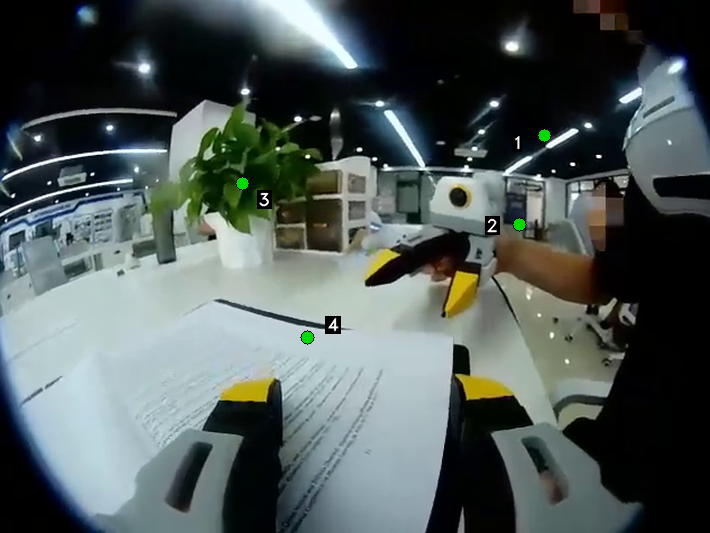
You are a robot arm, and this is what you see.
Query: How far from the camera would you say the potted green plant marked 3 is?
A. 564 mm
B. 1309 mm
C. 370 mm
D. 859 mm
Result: C
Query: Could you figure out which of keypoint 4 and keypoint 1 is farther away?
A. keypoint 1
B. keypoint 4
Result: A
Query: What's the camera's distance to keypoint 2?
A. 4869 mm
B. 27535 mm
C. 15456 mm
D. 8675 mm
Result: A
